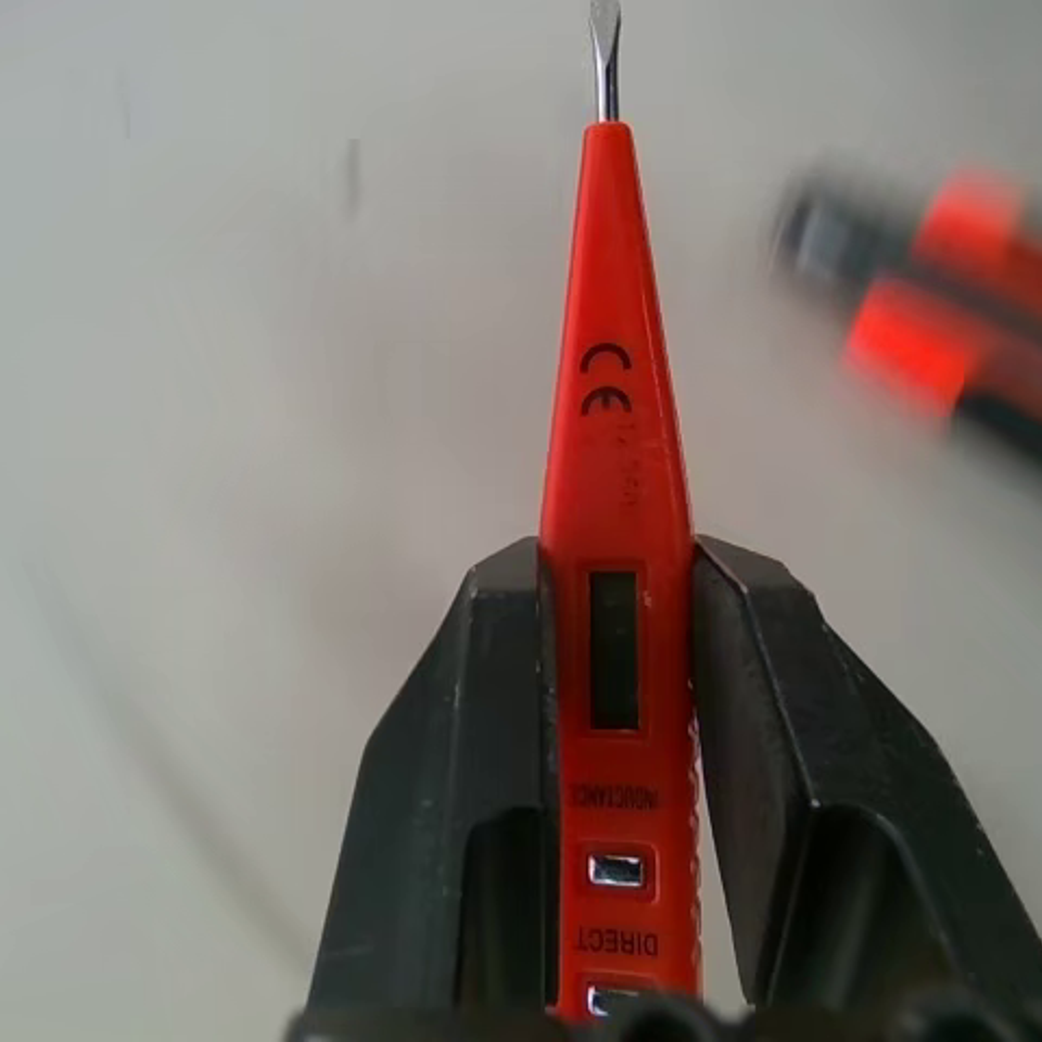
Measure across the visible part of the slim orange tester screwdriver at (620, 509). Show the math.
Physical size ≈ 1.6 cm
Endpoints: (542, 512), (690, 508)
Size in the image = √((690 - 542)² + (512 - 508)²) = 148 px
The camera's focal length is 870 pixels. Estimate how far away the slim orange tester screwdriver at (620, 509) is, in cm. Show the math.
Depth = focal length × physical size / size in the image = 870 × 1.6 / 148 = 9.4 cm
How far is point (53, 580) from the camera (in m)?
0.150
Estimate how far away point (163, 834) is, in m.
0.137
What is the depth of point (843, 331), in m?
0.127
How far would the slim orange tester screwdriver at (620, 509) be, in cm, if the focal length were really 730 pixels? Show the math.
Depth = focal length × physical size / size in the image = 730 × 1.6 / 148 = 7.9 cm
